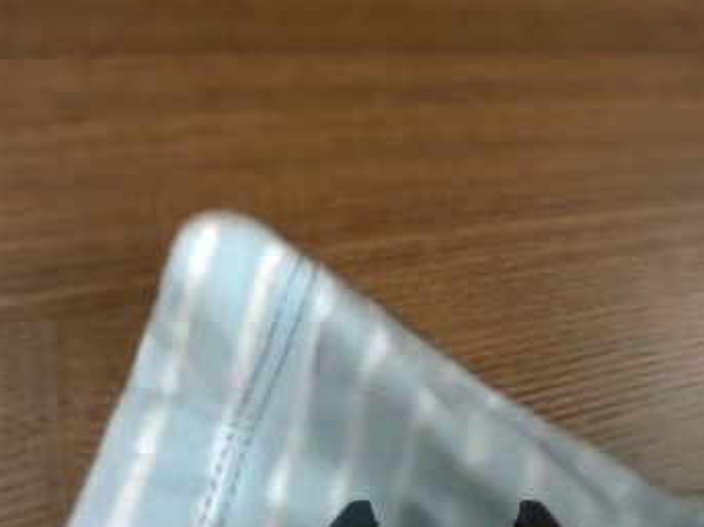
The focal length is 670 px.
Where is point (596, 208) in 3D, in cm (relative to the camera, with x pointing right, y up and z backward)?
(5.9, 1.4, -15.6)

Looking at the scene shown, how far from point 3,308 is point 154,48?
5.9 centimetres

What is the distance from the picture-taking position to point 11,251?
12.8 cm

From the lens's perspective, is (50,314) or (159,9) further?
(159,9)

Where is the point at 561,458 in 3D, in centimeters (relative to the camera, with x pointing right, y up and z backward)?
(4.4, -4.1, -13.4)

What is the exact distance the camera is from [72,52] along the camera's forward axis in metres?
0.14

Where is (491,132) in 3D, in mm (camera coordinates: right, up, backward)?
(33, 31, -156)

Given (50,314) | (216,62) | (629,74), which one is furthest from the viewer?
(629,74)

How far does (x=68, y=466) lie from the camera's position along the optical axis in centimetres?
11.9

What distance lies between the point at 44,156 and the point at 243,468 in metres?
0.07

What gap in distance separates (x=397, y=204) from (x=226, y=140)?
3.7 cm

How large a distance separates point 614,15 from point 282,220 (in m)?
0.11

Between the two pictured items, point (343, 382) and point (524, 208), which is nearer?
point (343, 382)

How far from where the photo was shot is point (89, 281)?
0.422 ft

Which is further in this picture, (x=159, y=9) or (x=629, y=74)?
(x=629, y=74)

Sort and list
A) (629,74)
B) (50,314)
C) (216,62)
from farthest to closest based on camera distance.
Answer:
(629,74), (216,62), (50,314)

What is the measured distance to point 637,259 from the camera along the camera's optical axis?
154 mm

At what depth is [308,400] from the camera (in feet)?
0.42

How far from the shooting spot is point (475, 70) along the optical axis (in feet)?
0.52

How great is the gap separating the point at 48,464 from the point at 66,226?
0.04 metres

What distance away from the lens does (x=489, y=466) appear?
0.13m

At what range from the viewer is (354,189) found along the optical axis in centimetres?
14.4

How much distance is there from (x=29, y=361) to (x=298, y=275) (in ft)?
0.16
